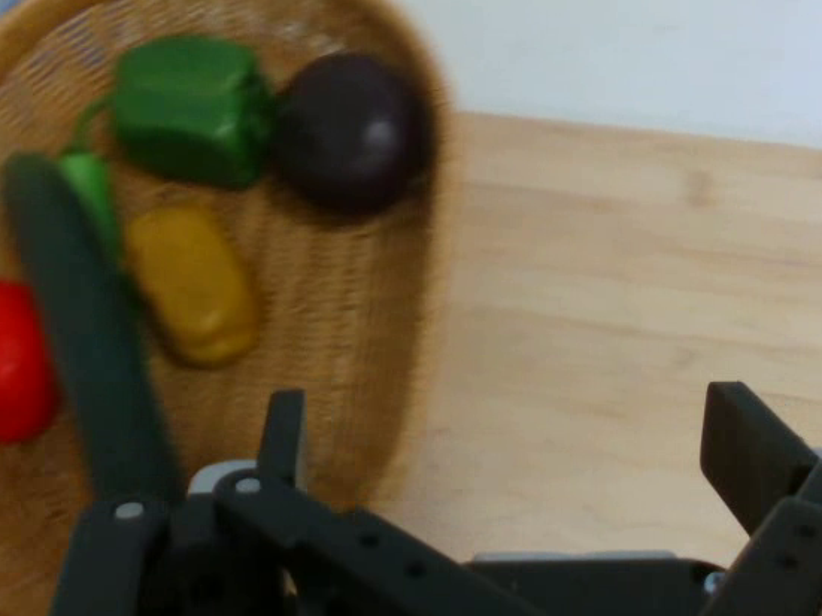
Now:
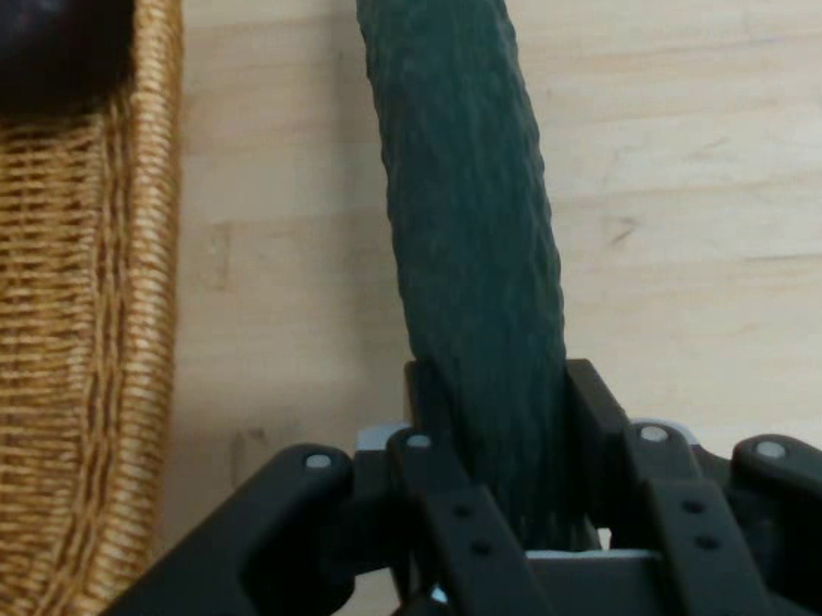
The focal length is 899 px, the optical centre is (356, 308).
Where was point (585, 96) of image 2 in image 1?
[677, 271]
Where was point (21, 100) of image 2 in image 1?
[349, 208]
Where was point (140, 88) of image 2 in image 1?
[440, 225]
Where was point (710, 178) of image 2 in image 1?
[745, 338]
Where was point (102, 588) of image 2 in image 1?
[388, 479]
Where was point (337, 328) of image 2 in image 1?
[499, 379]
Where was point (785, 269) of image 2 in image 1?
[780, 402]
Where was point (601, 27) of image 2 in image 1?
[695, 232]
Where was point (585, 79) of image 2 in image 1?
[679, 261]
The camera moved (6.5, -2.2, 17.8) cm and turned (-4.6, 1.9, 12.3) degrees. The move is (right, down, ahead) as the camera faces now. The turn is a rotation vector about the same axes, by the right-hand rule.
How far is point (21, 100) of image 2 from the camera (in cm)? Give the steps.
In image 1: (349, 208)
Lens distortion: small
Without the rotation = (349, 208) rotated by (4.6, -1.9, -12.3) degrees = (290, 142)
Shift in x = 290 − 21 = 269 px
Pixels from centre = 290 − 356 = -66 px
Depth = (focal length × move right − pixels from centre × move ahead) / shift = (899 × 6.5 − (-66) × 17.8) / 269 = (5843.5 − (-1174.8)) / 269 = 7018.3 / 269 = 26.1 cm
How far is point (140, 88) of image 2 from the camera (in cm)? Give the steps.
In image 1: (440, 225)
Lens distortion: small
Without the rotation = (440, 225) rotated by (4.6, -1.9, -12.3) degrees = (383, 139)
Shift in x = 383 − 140 = 243 px
Pixels from centre = 383 − 356 = 27 px
Depth = (focal length × move right − pixels from centre × move ahead) / shift = (899 × 6.5 − 27 × 17.8) / 243 = (5843.5 − 480.6) / 243 = 5362.9 / 243 = 22.1 cm
